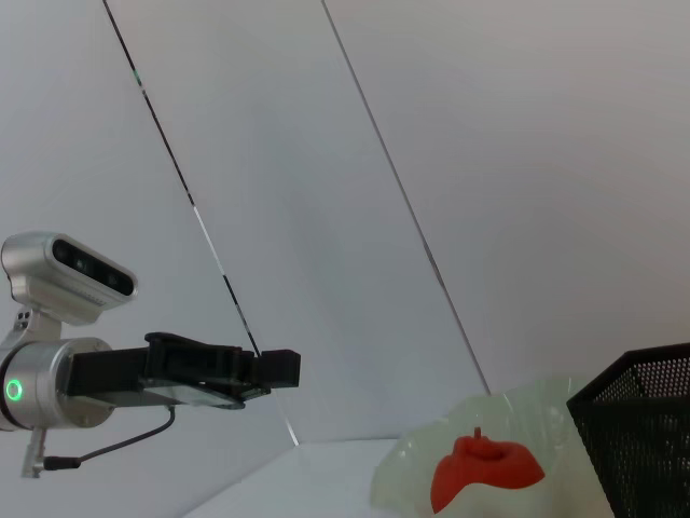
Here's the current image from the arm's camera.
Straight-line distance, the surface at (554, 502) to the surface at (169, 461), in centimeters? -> 58.9
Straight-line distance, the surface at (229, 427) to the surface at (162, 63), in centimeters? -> 52.0
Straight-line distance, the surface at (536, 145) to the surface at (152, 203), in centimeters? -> 57.2
